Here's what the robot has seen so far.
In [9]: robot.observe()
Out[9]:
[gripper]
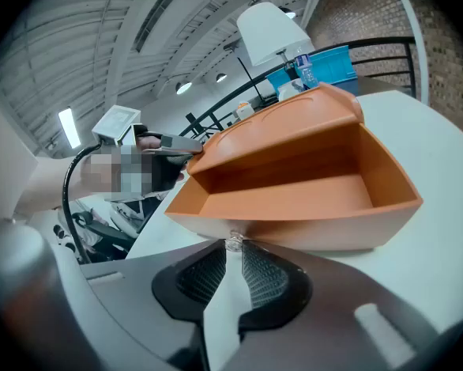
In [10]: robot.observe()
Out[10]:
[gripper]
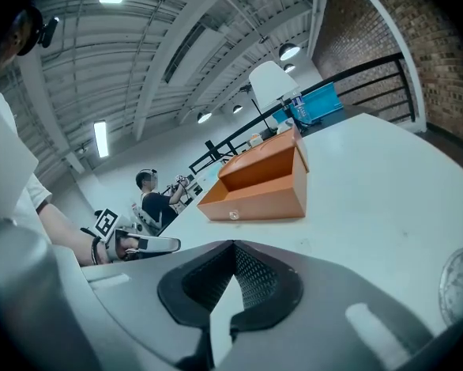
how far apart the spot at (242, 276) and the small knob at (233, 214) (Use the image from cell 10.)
13.9 centimeters
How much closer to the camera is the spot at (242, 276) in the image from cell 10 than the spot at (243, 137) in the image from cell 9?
7.6 centimeters
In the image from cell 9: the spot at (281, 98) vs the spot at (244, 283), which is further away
the spot at (281, 98)
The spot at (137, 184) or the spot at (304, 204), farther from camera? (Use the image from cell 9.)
the spot at (137, 184)
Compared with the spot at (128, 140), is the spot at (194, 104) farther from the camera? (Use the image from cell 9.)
yep
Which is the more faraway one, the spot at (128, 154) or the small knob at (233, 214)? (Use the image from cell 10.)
the spot at (128, 154)
